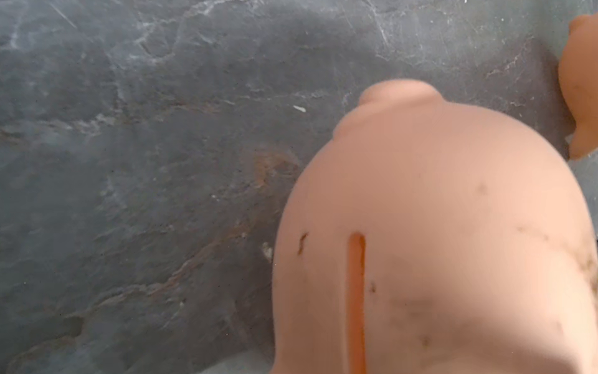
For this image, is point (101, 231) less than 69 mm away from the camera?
No.

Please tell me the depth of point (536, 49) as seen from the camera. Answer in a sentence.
Relative to the camera, point (536, 49) sits at a depth of 297 mm.

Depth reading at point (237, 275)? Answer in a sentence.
Point (237, 275) is at a depth of 153 mm.

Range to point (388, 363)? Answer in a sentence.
Point (388, 363) has a depth from the camera of 82 mm.

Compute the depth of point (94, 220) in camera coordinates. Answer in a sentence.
Point (94, 220) is at a depth of 133 mm.

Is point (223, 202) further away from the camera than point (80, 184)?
Yes.

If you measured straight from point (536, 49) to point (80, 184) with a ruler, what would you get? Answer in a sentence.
The segment joining point (536, 49) and point (80, 184) has a length of 314 mm.

